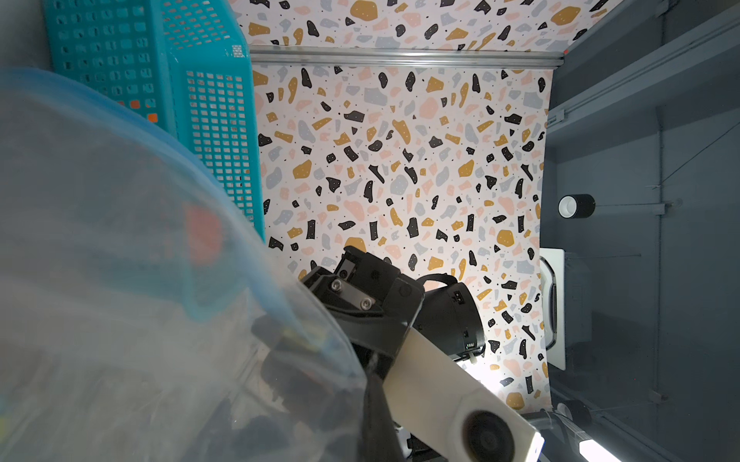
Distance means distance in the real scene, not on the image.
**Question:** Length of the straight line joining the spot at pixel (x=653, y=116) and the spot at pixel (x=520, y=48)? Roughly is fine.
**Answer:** About 1943 mm apart.

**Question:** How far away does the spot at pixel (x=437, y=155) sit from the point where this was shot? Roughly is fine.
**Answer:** Approximately 757 mm.

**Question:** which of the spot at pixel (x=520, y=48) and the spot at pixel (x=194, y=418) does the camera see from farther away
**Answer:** I think the spot at pixel (x=520, y=48).

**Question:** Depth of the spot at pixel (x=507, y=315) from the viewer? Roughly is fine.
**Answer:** 816 mm, roughly.

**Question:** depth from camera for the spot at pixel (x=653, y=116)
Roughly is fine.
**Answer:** Its depth is about 1792 mm.

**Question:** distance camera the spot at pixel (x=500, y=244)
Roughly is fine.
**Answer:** The camera is 802 mm from the spot at pixel (x=500, y=244).

